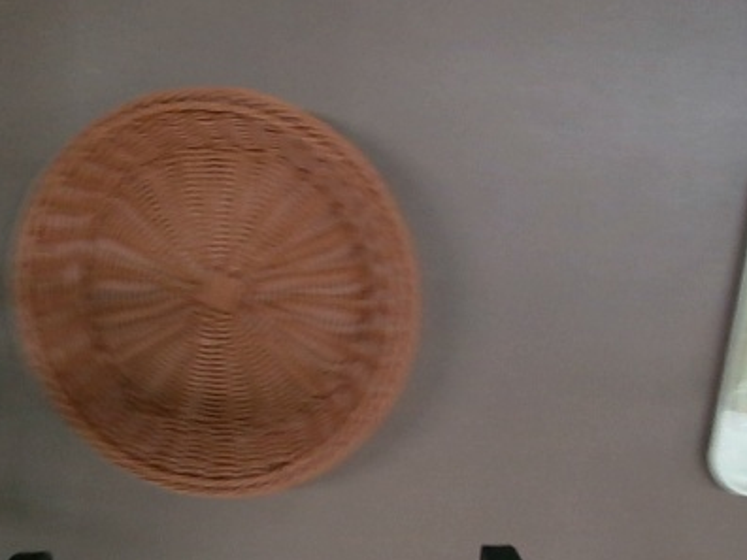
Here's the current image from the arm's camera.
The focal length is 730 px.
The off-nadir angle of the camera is 8°.
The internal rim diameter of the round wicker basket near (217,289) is 27.6 centimeters.
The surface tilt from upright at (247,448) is 42°.
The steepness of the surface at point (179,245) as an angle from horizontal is 2°.
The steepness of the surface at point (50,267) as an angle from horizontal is 54°.
